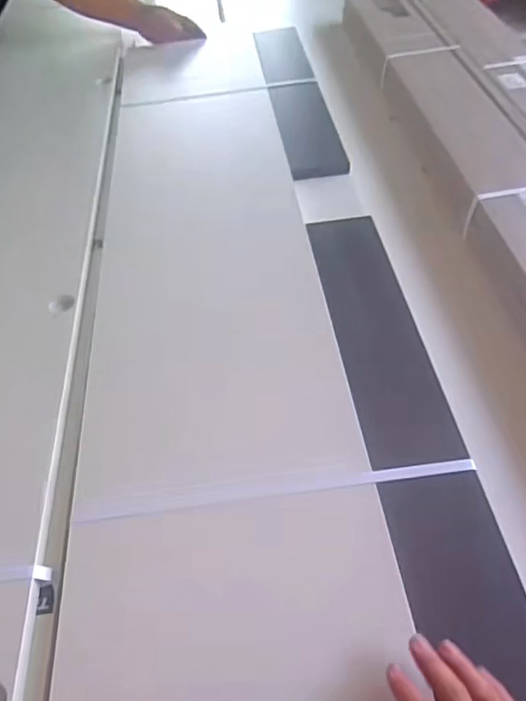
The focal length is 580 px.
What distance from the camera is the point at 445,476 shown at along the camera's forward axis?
548 mm

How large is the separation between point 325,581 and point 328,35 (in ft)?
4.908

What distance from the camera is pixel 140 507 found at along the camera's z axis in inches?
21.49

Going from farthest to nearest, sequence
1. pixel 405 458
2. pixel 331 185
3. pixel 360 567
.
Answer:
pixel 331 185 > pixel 405 458 > pixel 360 567

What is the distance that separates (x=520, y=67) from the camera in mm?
1172

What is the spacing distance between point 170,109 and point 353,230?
54.9 centimetres

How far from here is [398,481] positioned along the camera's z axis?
551 mm

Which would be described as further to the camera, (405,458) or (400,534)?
(405,458)

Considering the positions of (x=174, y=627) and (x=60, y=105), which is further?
(x=60, y=105)

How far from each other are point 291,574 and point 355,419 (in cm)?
18.2

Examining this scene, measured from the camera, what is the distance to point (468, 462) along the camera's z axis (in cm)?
55.9

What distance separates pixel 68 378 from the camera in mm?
703

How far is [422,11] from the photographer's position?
4.623ft

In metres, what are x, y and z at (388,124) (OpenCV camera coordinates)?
(0.252, -0.449, 1.215)

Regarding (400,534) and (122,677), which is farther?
(400,534)

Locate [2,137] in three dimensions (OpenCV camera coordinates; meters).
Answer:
(-0.503, -0.407, 1.153)

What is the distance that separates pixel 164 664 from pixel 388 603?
0.195 m

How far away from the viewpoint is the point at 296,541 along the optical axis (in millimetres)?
519

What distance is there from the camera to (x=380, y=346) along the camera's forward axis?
67.9 cm

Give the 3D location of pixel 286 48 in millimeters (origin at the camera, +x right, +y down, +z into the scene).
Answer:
(52, -652, 1328)

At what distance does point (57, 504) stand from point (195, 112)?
33.46 inches

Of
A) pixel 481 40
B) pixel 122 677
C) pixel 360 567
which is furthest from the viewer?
pixel 481 40

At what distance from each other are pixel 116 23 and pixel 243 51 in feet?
1.018
